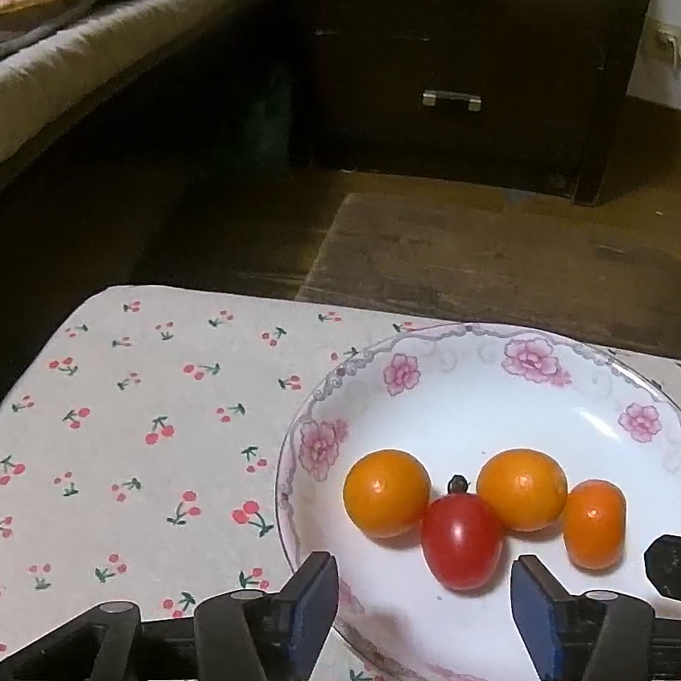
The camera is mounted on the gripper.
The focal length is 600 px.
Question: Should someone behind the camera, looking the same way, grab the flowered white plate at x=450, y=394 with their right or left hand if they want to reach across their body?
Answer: left

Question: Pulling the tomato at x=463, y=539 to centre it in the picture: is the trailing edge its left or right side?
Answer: right

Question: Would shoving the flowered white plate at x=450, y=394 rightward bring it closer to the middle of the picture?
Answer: no

